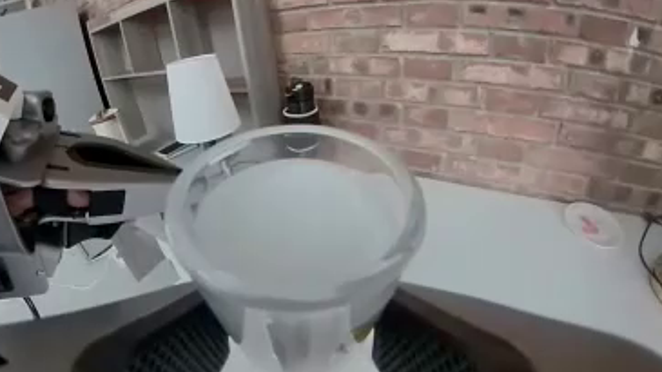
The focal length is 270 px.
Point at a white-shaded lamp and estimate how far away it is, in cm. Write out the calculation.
Position in the image: (205, 113)
Opposite edges: (170, 105), (229, 93)
Apparent size = √((229 - 170)² + (105 - 93)²) = 60 px
Physical size ≈ 13.0 cm
Depth = focal length × physical size / apparent size = 270 × 13.0 / 60 = 58.5 cm
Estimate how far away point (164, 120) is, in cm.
114.3
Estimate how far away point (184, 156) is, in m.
0.98
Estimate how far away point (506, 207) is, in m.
0.54
